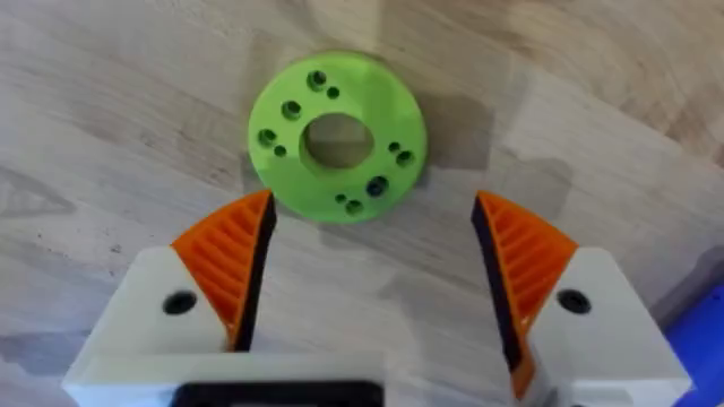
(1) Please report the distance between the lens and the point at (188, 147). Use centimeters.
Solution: approximately 22.6 cm
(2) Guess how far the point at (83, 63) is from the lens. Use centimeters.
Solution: approximately 20.6 cm
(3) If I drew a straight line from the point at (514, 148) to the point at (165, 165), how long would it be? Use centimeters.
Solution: approximately 19.2 cm
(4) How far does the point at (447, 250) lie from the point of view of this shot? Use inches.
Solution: approximately 10.1 in
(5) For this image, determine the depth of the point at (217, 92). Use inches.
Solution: approximately 8.3 in
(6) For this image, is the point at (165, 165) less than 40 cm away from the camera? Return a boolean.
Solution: true
